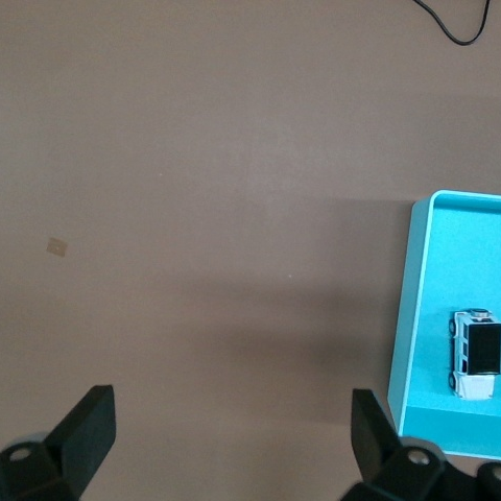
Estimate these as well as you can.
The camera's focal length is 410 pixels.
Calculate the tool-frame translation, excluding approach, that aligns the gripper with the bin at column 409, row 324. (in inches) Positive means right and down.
[7.8, 2.8]
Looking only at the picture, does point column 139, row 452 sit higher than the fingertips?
no
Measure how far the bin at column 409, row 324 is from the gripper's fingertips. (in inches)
15.7
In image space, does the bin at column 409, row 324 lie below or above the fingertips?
above
